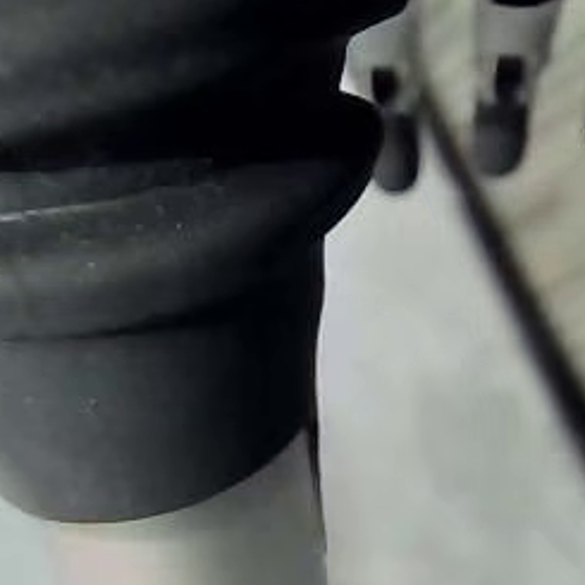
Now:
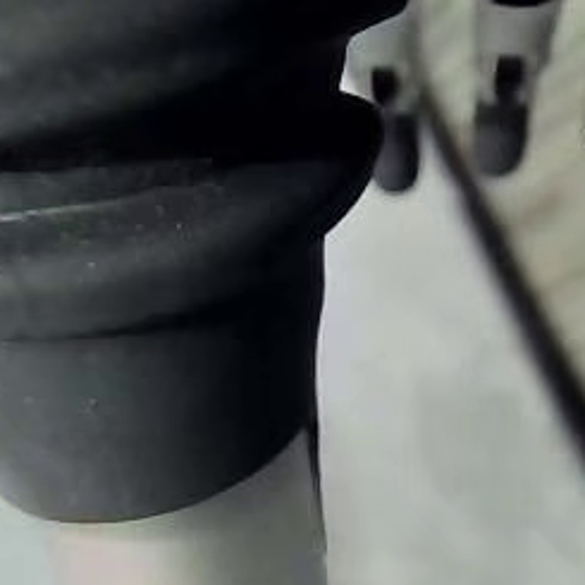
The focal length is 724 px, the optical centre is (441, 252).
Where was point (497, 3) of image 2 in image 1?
on the gripper
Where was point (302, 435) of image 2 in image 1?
on the gripper
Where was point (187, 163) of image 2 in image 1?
on the gripper
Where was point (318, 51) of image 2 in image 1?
on the gripper
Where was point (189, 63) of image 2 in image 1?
on the gripper
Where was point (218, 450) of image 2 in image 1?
on the gripper
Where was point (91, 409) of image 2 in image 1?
on the gripper
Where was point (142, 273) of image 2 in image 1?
on the gripper
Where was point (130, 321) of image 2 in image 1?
on the gripper
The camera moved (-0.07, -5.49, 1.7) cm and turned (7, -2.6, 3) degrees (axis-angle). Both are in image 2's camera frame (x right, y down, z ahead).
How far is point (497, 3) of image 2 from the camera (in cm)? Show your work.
Same point in image 1: it moves with the camera, so can't triangulate
Estimated depth ≈ 13.5 cm
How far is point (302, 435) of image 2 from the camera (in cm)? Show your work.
Same point in image 1: it moves with the camera, so can't triangulate
Estimated depth ≈ 8.1 cm
